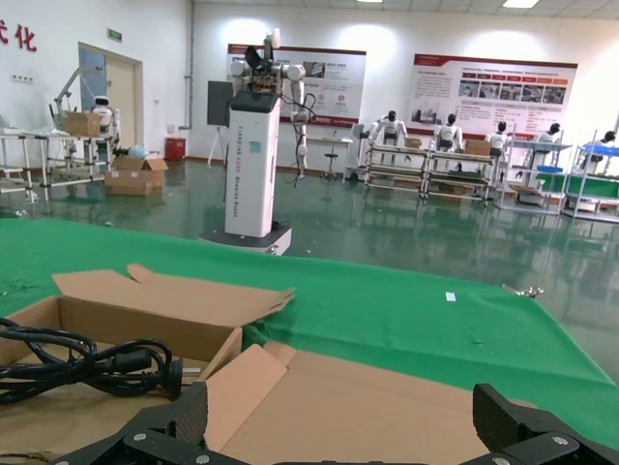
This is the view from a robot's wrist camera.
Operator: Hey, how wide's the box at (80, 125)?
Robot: 0.30 m
